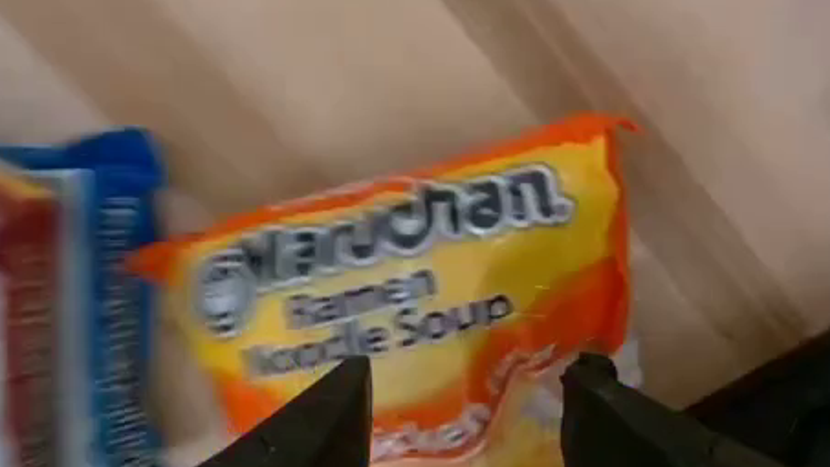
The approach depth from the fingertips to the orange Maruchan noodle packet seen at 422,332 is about 3.1 cm.
